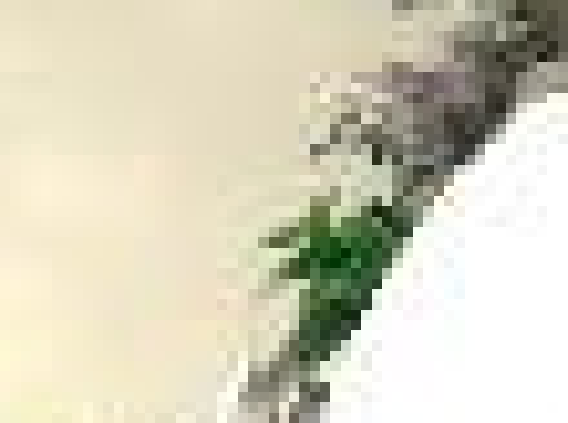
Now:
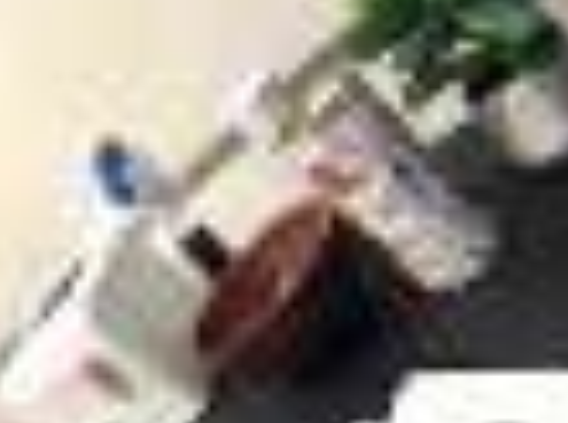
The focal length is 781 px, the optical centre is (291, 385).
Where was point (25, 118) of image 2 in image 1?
[66, 405]
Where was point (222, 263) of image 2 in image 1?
out of view
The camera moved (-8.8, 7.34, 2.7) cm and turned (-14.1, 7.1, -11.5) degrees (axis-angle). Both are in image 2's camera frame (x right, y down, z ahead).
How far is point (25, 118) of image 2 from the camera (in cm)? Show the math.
Match in image 1: (66, 405)
Lens distortion: too large to triangulate
Estimated depth: about 101.0 cm
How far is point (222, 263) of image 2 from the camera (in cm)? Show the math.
Match in image 1: out of view, so can't triangulate
Estimated depth: about 79.6 cm
